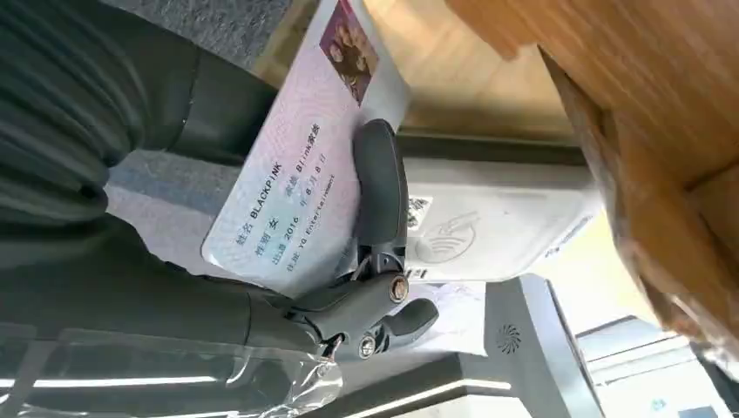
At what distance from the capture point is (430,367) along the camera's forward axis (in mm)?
3269

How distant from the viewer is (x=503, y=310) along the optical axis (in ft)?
4.110

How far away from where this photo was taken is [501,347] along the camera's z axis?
1.214 metres

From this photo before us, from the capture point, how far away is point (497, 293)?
1.294m

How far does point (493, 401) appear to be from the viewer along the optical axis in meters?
3.011

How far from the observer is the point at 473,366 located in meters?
3.097

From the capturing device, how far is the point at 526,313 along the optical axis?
3.885ft

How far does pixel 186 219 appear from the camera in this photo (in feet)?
4.776
